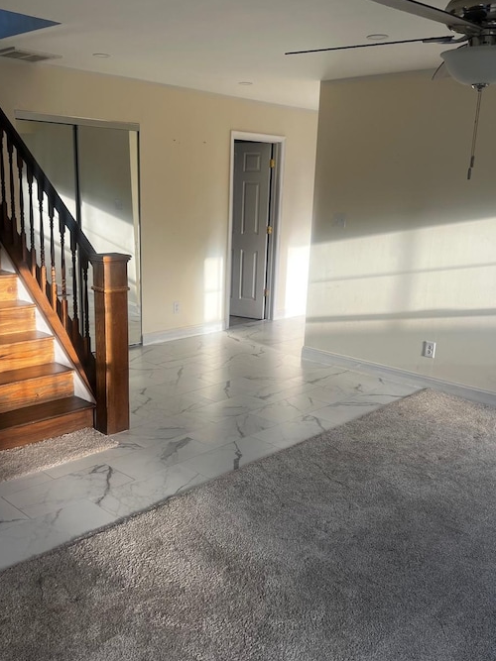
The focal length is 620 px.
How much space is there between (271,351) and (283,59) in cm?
267

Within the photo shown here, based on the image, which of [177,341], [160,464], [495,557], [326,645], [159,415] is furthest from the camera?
[177,341]

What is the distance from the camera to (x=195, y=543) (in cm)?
271

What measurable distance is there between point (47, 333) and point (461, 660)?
322 cm

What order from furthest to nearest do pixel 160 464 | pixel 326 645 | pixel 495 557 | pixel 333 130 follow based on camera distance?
pixel 333 130 → pixel 160 464 → pixel 495 557 → pixel 326 645

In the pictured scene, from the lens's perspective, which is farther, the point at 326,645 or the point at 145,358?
the point at 145,358

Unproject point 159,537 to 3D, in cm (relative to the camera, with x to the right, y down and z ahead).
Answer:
(-40, 93, 274)

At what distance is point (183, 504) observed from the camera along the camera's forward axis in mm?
3040

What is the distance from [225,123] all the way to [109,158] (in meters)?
1.48

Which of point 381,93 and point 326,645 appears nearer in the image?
point 326,645

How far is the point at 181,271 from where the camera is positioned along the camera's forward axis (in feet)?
20.6

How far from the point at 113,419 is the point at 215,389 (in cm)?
116

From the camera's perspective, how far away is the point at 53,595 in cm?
232

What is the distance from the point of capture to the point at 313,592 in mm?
2415

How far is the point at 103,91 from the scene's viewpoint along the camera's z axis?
5.34 meters

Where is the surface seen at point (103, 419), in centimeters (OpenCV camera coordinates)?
(-91, 56, 387)

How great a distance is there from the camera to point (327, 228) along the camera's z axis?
5555 mm

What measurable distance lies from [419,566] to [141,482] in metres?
1.47

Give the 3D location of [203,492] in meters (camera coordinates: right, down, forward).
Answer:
(-0.23, 0.84, 3.19)

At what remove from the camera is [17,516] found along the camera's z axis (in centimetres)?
288

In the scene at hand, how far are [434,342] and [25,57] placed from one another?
3.80 meters

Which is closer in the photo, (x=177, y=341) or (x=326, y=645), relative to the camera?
(x=326, y=645)

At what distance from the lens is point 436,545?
9.17ft
